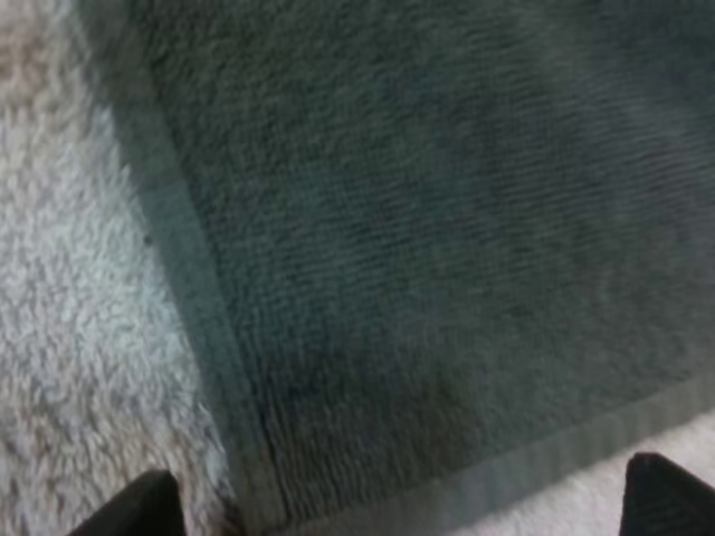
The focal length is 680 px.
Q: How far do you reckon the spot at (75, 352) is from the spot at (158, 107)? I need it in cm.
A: 4.3 centimetres
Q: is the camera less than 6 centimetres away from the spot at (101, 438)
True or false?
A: false
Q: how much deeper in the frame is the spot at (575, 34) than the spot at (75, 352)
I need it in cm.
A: 4.0 centimetres
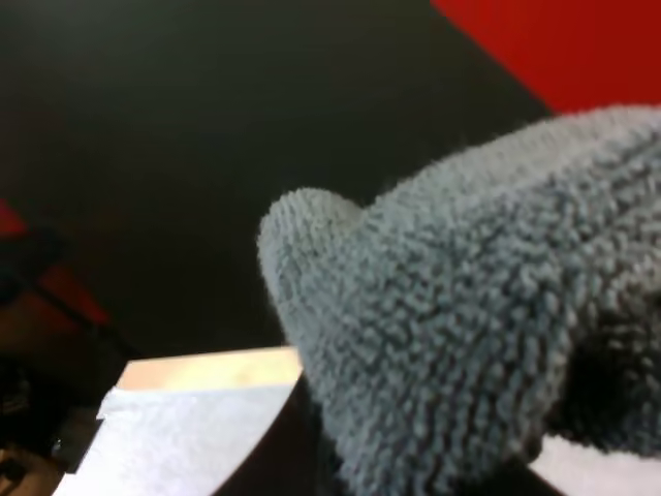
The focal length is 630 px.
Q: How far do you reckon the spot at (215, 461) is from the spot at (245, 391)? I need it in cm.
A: 7.9 centimetres
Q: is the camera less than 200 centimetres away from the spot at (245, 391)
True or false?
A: true
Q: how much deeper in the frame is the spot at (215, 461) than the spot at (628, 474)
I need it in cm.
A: 21.3 centimetres
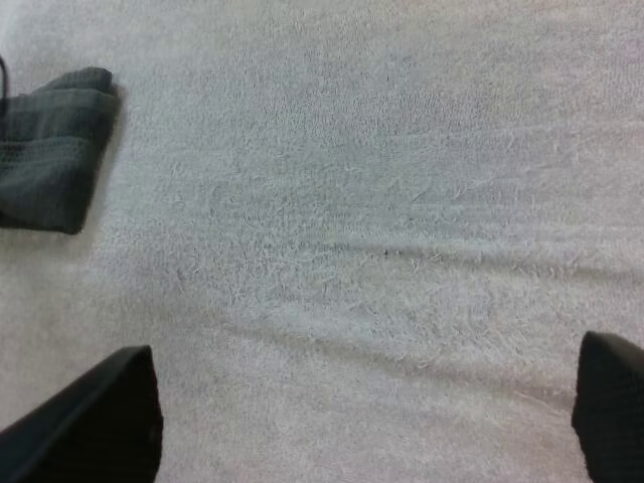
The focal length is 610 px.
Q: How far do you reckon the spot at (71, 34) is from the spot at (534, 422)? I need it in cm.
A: 58.6 centimetres
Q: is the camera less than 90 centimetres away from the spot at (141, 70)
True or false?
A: true
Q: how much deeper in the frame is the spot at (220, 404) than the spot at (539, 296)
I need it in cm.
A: 7.3 centimetres
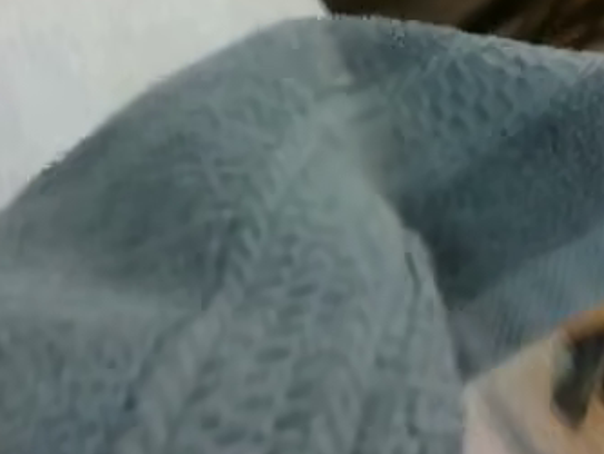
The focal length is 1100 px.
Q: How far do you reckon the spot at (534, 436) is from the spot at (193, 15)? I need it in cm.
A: 26.8 centimetres
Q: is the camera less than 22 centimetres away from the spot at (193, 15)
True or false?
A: false
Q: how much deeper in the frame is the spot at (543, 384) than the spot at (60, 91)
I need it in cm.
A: 9.4 centimetres
